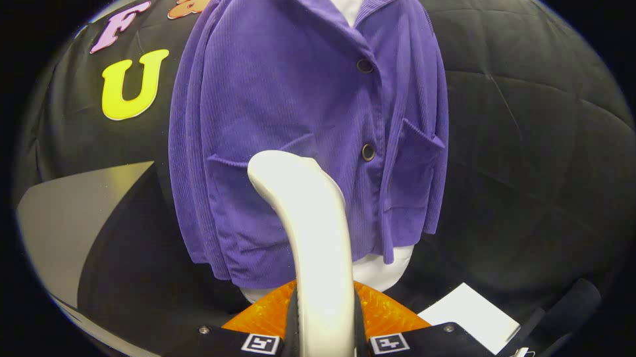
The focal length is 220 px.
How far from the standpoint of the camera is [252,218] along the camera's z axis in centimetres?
22.8

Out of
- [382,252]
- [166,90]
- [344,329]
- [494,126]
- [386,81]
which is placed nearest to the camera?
[344,329]

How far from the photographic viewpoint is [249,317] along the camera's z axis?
8.2cm

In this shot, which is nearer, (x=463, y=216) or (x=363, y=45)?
(x=363, y=45)

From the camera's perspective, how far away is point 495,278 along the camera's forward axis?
47.2 centimetres

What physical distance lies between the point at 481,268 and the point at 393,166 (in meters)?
0.654

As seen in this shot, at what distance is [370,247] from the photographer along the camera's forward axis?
306mm

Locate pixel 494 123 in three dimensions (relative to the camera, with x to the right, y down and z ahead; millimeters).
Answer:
(533, -205, 477)

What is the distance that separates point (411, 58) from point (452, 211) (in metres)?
0.634

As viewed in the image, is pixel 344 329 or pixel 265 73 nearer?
pixel 344 329

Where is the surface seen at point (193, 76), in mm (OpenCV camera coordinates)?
(-149, -143, 201)

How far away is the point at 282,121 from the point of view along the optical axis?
0.237 metres

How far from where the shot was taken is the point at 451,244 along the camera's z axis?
663 millimetres

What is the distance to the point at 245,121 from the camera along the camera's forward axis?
0.735ft

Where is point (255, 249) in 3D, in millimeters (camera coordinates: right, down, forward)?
(-74, 94, 233)

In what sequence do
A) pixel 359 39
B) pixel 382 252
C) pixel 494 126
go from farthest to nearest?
pixel 494 126, pixel 382 252, pixel 359 39

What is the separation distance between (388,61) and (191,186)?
30.6 cm

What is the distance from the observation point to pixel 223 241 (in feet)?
0.735

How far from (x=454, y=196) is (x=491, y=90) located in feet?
1.469

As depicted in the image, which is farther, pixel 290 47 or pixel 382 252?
pixel 382 252

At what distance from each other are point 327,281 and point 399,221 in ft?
0.873

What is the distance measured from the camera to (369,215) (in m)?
0.279

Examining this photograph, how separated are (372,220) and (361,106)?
17.2cm
